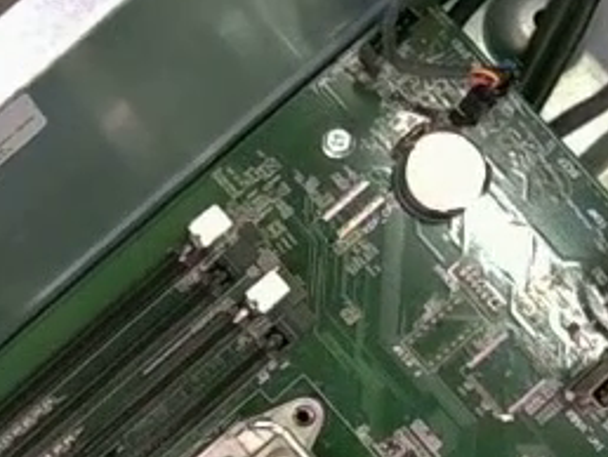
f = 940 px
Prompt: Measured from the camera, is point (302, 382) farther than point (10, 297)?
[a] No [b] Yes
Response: [b]

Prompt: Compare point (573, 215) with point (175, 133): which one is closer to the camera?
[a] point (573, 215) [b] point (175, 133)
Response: [b]

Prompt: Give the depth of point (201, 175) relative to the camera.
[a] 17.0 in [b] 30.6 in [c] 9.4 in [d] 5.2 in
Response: [c]

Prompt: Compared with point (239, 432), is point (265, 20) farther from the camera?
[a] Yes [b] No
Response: [b]

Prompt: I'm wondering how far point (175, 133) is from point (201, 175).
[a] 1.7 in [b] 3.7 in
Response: [a]

